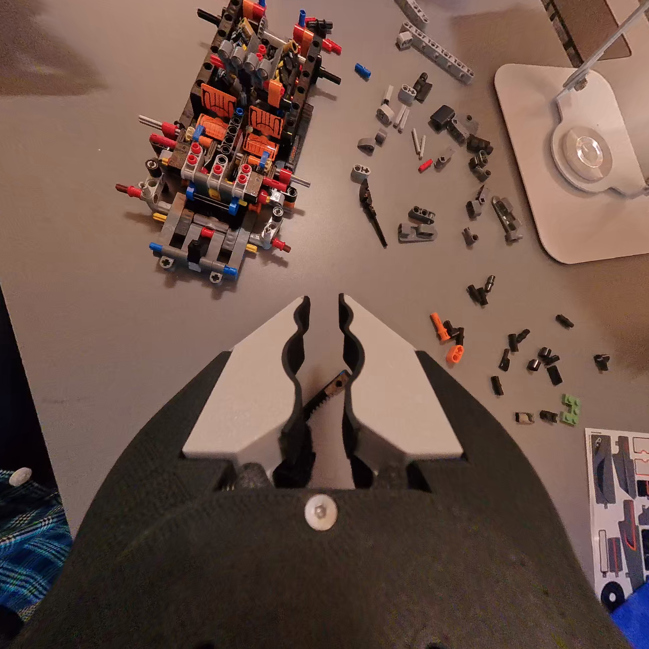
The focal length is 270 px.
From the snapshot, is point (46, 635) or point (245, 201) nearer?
point (46, 635)

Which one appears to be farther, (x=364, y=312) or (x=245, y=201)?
(x=245, y=201)

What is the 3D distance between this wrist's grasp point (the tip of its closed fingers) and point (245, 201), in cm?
9.2

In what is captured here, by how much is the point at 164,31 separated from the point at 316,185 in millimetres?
173

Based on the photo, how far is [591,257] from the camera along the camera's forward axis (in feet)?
0.899

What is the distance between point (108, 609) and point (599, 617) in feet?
0.239

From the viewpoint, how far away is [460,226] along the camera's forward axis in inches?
9.92

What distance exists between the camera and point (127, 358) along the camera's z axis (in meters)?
0.180

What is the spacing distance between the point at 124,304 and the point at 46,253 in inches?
2.31

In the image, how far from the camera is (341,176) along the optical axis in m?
0.235

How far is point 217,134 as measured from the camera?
0.197m

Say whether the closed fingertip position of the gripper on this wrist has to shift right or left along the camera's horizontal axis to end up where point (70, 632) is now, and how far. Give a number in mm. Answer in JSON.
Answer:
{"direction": "left", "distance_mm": 35}

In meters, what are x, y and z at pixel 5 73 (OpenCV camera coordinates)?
(-0.224, -0.176, 0.191)

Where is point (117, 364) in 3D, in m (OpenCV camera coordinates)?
(-0.135, 0.026, 0.178)

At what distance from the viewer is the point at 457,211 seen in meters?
0.254

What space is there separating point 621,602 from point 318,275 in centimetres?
36.5

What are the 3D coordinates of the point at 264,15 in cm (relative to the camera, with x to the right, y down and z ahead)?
(-4.8, -24.7, 21.7)

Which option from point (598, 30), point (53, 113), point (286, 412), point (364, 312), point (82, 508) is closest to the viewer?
point (286, 412)

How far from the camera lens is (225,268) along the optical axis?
0.609ft

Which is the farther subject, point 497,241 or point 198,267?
point 497,241

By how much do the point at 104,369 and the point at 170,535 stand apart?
0.570ft

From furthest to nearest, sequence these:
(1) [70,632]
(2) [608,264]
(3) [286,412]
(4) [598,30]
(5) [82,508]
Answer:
(4) [598,30] → (2) [608,264] → (5) [82,508] → (3) [286,412] → (1) [70,632]

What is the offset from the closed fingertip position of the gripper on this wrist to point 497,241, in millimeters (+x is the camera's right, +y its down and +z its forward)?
(163, -64, 106)

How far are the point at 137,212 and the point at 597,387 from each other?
0.417m

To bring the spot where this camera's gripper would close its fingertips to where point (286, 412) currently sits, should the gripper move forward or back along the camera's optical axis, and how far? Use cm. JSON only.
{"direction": "back", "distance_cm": 8.0}

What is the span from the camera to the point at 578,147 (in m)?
0.282

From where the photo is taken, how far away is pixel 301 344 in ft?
0.358
